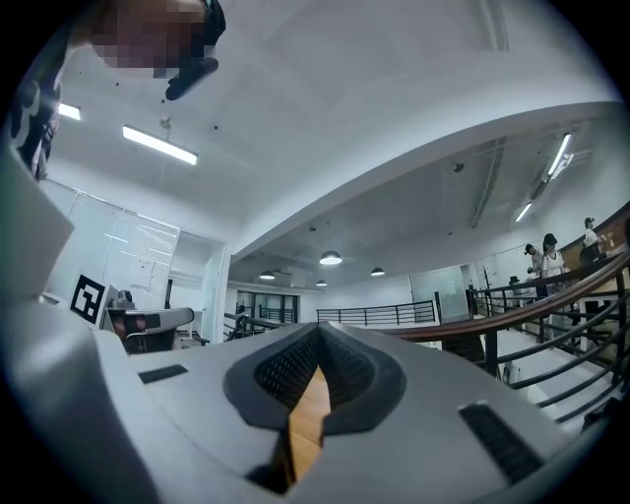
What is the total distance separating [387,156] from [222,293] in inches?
124.20

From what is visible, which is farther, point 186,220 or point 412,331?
point 186,220

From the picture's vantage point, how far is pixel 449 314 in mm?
4729

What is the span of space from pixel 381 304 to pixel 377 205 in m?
4.986

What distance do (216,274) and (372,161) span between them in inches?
125.46

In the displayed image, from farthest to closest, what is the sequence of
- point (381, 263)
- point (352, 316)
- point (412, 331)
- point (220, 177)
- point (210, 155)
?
point (352, 316) > point (381, 263) > point (220, 177) > point (210, 155) > point (412, 331)

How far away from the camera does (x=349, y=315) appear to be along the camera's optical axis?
754.0 centimetres

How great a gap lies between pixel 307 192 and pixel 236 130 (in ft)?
6.076

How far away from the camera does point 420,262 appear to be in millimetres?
5398

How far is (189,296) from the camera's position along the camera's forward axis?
3.824 m

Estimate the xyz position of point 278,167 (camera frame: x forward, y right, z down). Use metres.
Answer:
(2.469, -0.725, -1.506)

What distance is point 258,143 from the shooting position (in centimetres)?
217.9

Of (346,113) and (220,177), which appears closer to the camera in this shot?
(346,113)

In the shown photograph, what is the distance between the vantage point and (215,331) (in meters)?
2.161

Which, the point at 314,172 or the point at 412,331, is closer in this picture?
the point at 412,331

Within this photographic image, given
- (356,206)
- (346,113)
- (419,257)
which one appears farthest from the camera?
(419,257)

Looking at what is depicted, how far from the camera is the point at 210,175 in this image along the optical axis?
2.519 m

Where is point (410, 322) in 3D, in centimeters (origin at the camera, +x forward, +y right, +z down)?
(555.3, 408.1, 316.5)

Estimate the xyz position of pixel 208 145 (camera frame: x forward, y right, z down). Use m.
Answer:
(1.964, -1.950, -1.872)

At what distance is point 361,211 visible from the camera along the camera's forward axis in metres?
3.909

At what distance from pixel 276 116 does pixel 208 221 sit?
2274 millimetres

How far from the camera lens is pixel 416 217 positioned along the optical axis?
403.4 centimetres

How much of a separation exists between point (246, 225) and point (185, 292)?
352.6cm
